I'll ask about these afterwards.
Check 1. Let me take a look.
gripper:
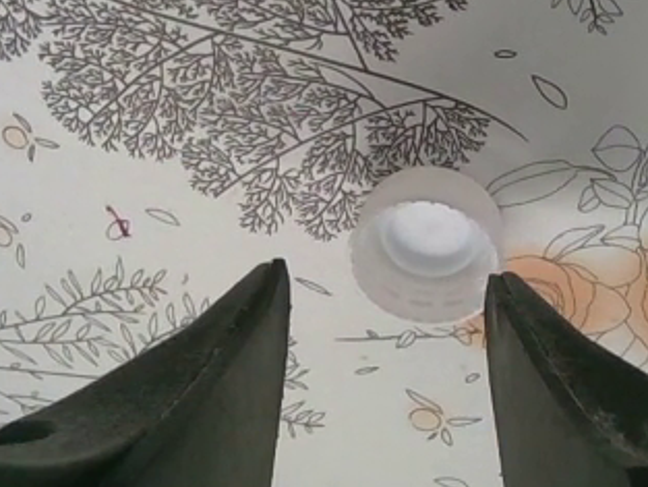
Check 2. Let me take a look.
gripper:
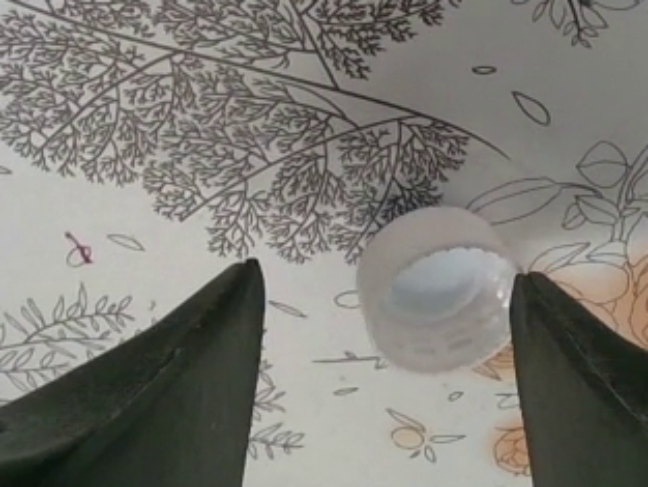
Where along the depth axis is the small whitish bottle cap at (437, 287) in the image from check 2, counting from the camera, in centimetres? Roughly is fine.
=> 16 cm
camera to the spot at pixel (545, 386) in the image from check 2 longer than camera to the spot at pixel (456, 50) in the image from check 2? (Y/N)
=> N
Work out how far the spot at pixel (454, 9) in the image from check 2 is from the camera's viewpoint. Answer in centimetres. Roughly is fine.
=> 13 cm
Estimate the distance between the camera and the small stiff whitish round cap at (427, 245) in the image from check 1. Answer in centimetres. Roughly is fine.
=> 16 cm
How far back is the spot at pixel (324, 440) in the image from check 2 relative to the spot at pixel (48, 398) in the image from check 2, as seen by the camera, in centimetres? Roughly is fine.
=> 11 cm
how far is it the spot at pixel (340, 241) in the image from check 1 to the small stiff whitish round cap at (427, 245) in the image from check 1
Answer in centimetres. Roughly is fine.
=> 2 cm
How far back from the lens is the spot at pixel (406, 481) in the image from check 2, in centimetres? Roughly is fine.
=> 21 cm
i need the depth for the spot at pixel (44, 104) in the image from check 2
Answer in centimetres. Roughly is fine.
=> 16 cm
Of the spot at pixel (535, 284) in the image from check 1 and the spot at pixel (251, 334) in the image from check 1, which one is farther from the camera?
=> The spot at pixel (535, 284) in the image from check 1
